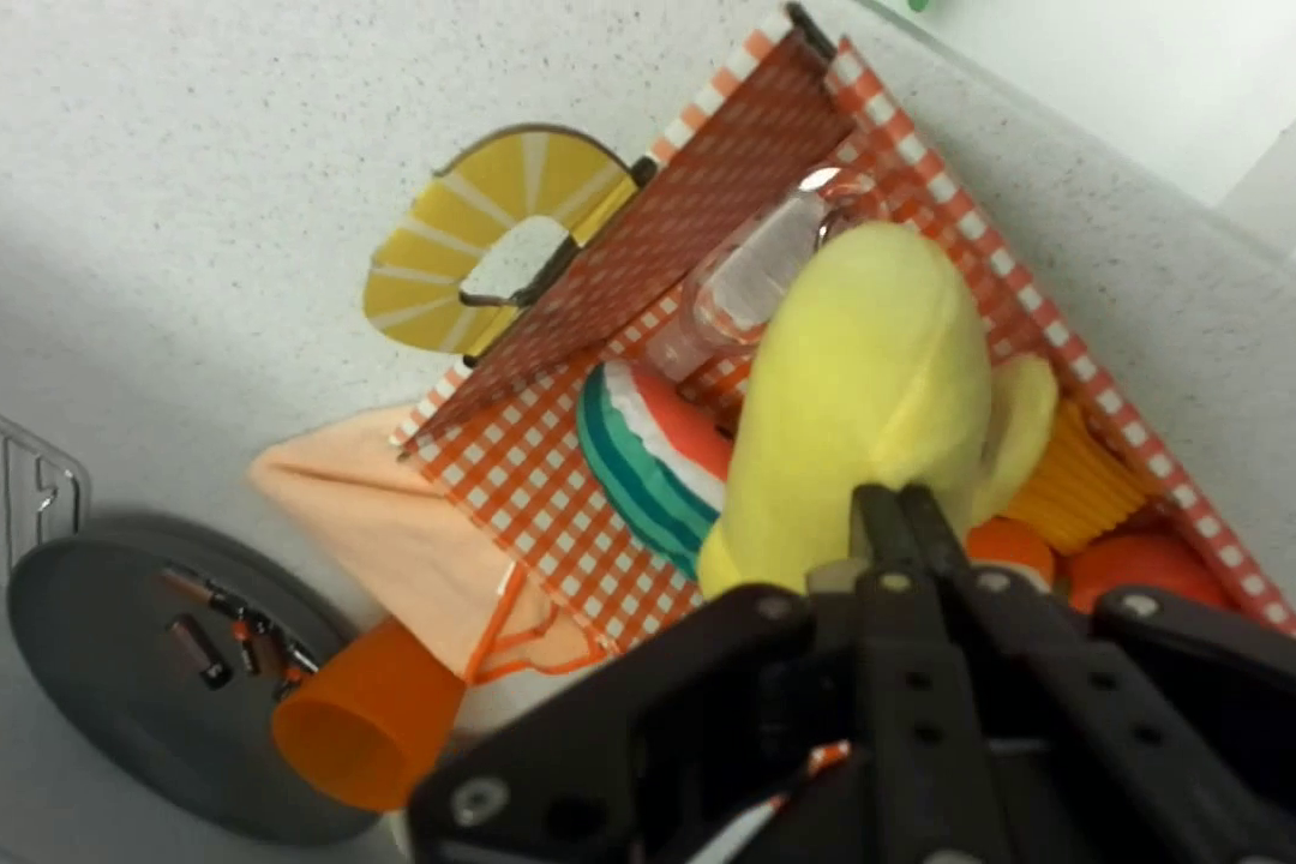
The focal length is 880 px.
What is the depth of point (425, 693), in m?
0.440
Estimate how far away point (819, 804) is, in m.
0.088
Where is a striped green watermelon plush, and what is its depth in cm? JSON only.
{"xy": [655, 448], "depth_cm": 28.2}
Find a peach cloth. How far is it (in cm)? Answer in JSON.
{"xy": [367, 508], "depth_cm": 42.0}
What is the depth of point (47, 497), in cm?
48.9
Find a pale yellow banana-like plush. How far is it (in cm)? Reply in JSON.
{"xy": [869, 397], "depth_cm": 16.2}
